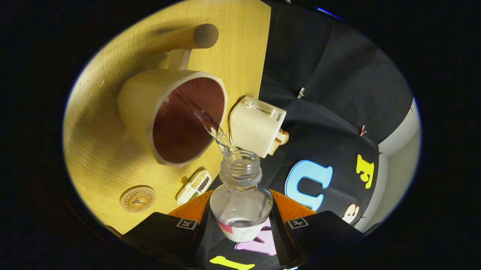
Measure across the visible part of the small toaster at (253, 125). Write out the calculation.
True size ~ 16.5 cm
Edges: (229, 117), (278, 135)
Size in the image = sqrt((278 - 229)**2 + (135 - 117)**2) = 52 px
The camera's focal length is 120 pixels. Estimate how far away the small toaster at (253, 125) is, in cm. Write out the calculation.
Depth = focal length * true size / size in the image = 120 * 16.5 / 52 = 38.1 cm
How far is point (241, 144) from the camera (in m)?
0.48
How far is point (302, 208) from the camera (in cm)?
8.6
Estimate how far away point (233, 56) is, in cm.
25.3
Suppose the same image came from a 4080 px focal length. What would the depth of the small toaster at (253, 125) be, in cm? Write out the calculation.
Depth = focal length * true size / size in the image = 4080 * 16.5 / 52 = 1294.6 cm
